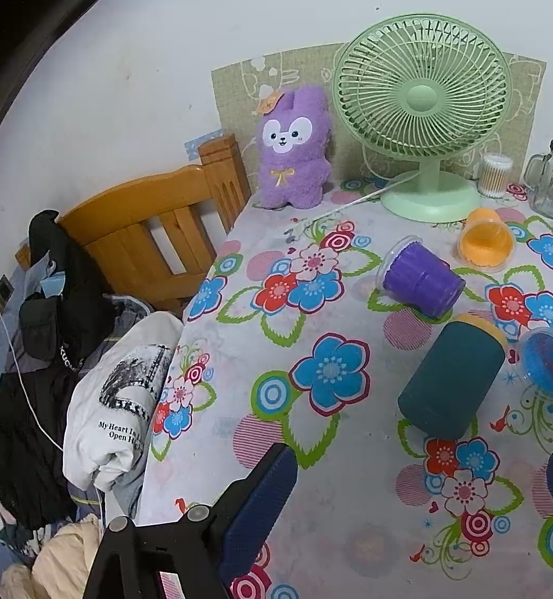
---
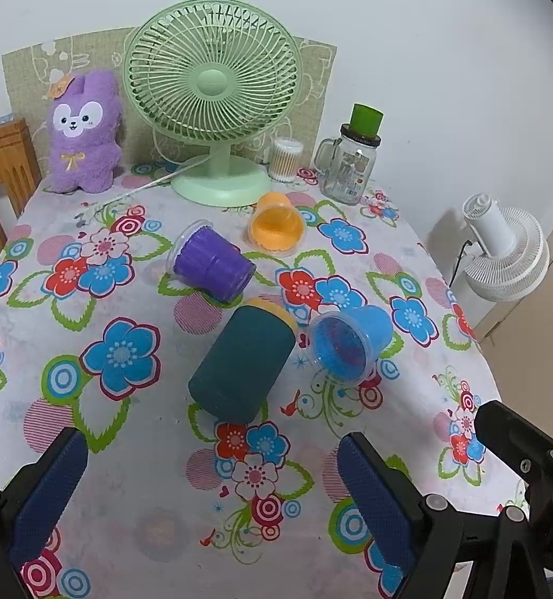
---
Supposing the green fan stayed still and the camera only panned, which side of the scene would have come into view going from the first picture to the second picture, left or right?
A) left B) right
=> B
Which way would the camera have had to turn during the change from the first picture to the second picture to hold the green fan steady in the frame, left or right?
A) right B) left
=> B
